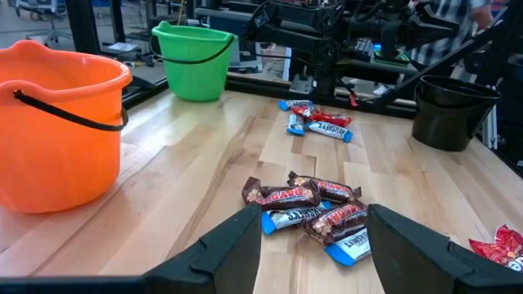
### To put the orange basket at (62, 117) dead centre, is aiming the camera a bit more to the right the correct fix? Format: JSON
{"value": "no"}

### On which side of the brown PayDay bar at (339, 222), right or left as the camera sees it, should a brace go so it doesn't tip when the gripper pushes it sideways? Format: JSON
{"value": "right"}

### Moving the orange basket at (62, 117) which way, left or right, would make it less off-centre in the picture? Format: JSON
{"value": "right"}

